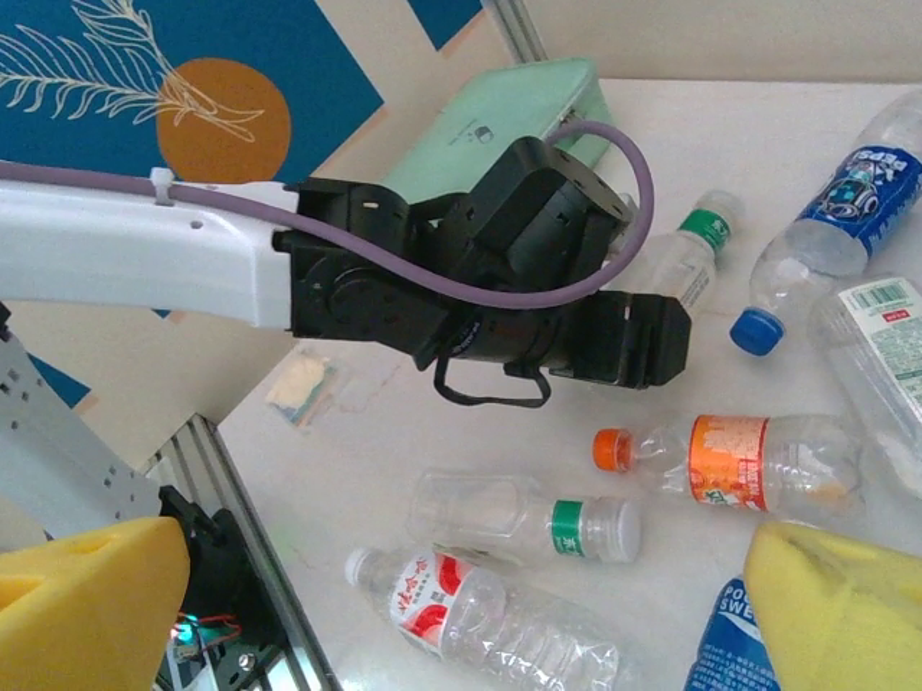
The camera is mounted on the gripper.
Q: A puck slides from the blue-labelled bottle at pixel column 856, row 212 horizontally toward the right border of the image. Will it go over the image's central vertical line?
A: no
Q: If the arm carries something sideways from the blue cap at pixel column 757, row 331 to the white-capped bottle at pixel column 504, row 517, which direction does it move across the picture, right or left?
A: left
Q: In a frame centered on the blue-labelled bottle at pixel column 856, row 212 with image x pointing right, is the x coordinate of the white-capped bottle at pixel column 504, row 517 negative or positive?
A: negative
